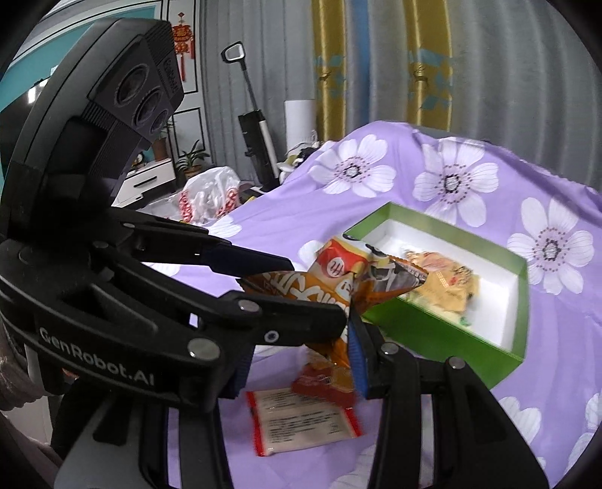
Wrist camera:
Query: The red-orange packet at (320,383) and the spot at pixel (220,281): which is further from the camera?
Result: The spot at pixel (220,281)
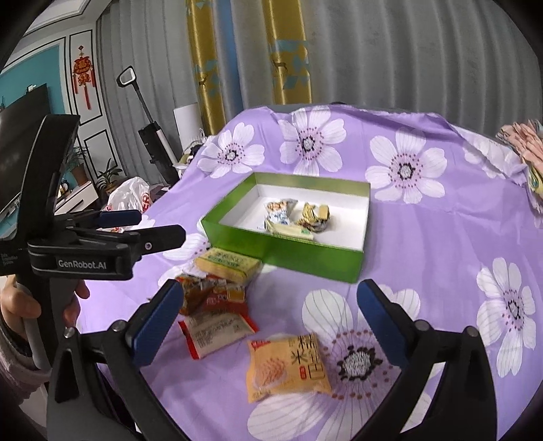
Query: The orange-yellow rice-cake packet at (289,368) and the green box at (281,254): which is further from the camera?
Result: The green box
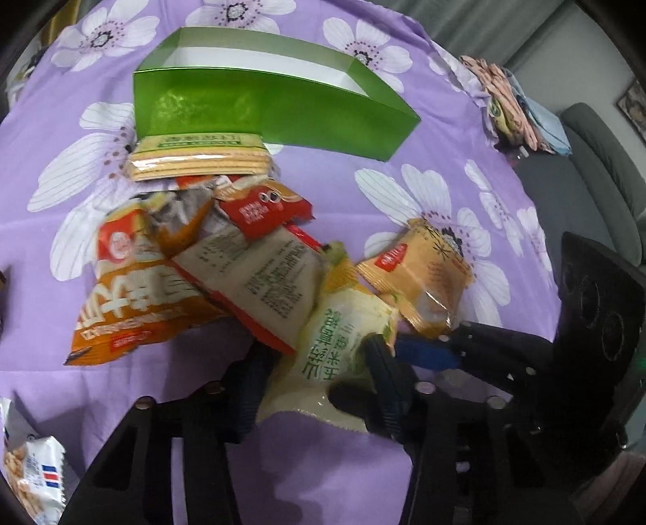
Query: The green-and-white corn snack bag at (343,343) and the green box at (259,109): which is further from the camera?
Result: The green box
